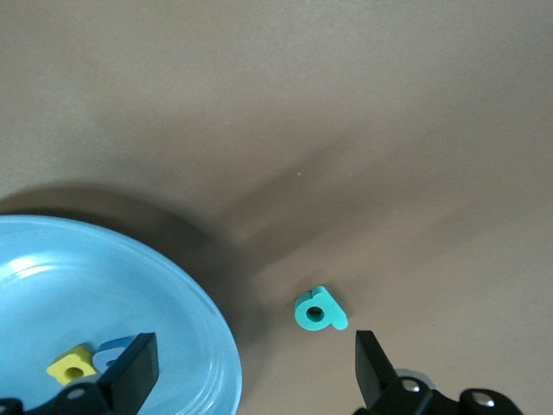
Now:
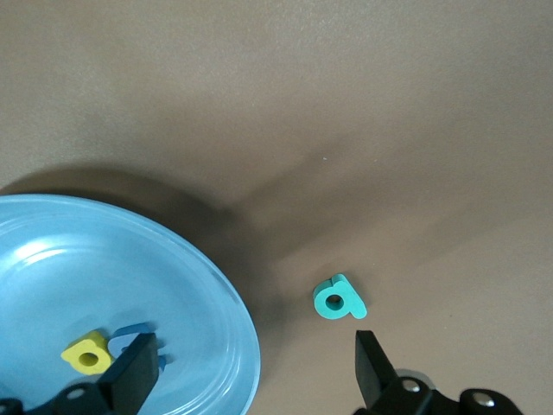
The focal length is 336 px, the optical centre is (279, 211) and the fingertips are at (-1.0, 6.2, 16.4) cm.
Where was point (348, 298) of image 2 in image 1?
[329, 309]
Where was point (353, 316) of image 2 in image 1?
[334, 328]
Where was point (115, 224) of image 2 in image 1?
[96, 241]
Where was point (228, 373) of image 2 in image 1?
[213, 385]
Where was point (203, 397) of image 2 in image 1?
[189, 409]
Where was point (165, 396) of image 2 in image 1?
[153, 408]
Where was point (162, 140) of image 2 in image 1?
[140, 159]
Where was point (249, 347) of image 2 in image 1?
[230, 358]
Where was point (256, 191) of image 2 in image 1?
[235, 206]
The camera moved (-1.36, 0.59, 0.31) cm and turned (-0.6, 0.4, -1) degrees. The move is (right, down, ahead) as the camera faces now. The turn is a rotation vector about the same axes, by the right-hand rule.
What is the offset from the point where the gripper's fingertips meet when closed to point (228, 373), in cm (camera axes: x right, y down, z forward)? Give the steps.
Same point in image 1: (213, 385)
Lens distortion: small
Corrected for the turn = (213, 385) rotated by (0.6, -0.4, 1) degrees = (208, 380)
Disparity in x = 208 − 228 = -20 px
Pixels from centre = 208 − 279 = -71 px
Depth = (focal length × move right − pixels from centre × move ahead) ÷ disparity = (336 × (-1.36) − (-71) × 0.31) ÷ (-20) = (-456.96 − (-22.01)) ÷ (-20) = -434.95 ÷ (-20) = 21.7 cm
Right of the camera = (x − centre x) × depth ÷ focal length = (228 − 279) × 21.7 ÷ 336 = -3.3 cm
Down from the camera = (y − centre y) × depth ÷ focal length = (373 − 211) × 21.7 ÷ 336 = 10.5 cm
From the fingertips = (right, down, depth) − fingertips = (-3.3, 10.5, 21.7) − (-1.0, 6.2, 16.4) = (-2.3, 4.3, 5.3) cm
Between the fingers? no
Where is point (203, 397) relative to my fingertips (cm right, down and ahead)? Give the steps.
Same point in image 1: (189, 409)
Lens distortion: small
Corrected for the turn = (189, 409) rotated by (0.6, -0.4, 1) degrees = (184, 403)
Disparity in x = 184 − 203 = -19 px
Pixels from centre = 184 − 279 = -95 px
Depth = (focal length × move right − pixels from centre × move ahead) ÷ disparity = (336 × (-1.36) − (-95) × 0.31) ÷ (-19) = (-456.96 − (-29.45)) ÷ (-19) = -427.51 ÷ (-19) = 22.5 cm
Right of the camera = (x − centre x) × depth ÷ focal length = (203 − 279) × 22.5 ÷ 336 = -5.1 cm
Down from the camera = (y − centre y) × depth ÷ focal length = (397 − 211) × 22.5 ÷ 336 = 12.5 cm
From the fingertips = (right, down, depth) − fingertips = (-5.1, 12.5, 22.5) − (-1.0, 6.2, 16.4) = (-4.1, 6.3, 6.1) cm
Between the fingers? no
